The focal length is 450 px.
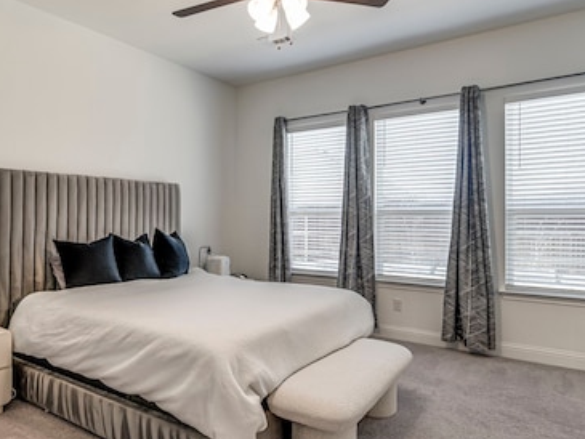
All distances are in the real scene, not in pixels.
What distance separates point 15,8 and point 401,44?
136 inches

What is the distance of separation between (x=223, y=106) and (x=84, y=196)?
8.21 ft

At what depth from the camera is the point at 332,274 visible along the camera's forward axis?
17.0 feet

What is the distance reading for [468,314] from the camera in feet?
14.4

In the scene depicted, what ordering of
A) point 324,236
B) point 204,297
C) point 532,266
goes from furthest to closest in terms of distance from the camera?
point 324,236 → point 532,266 → point 204,297

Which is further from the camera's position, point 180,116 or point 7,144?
point 180,116

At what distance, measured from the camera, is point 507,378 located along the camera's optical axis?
3.84 metres

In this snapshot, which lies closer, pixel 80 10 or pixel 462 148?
pixel 80 10

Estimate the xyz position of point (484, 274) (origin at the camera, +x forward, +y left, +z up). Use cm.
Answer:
(437, -163, -48)

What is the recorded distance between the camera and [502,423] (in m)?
3.02

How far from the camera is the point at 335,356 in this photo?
9.00ft

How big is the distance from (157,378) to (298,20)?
198 cm

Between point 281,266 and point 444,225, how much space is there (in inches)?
69.2

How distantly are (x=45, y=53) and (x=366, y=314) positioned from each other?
3217 millimetres

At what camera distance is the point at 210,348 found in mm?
2042

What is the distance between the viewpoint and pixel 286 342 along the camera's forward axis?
242 cm

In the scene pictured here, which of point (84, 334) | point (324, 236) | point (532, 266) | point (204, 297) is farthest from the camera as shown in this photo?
point (324, 236)

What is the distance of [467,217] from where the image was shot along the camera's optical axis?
174 inches

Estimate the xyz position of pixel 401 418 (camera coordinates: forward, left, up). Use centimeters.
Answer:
(295, -63, -122)

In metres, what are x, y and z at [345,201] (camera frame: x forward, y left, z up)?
(4.94, -0.51, 0.20)

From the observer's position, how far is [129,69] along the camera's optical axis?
4.16m

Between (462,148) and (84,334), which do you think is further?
(462,148)

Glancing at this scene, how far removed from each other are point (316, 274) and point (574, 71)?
2.93m
